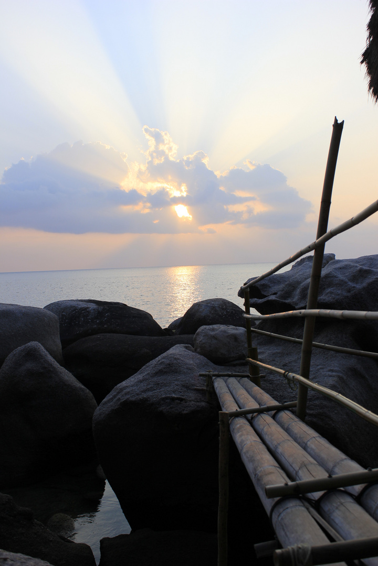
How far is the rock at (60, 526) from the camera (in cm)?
387.3
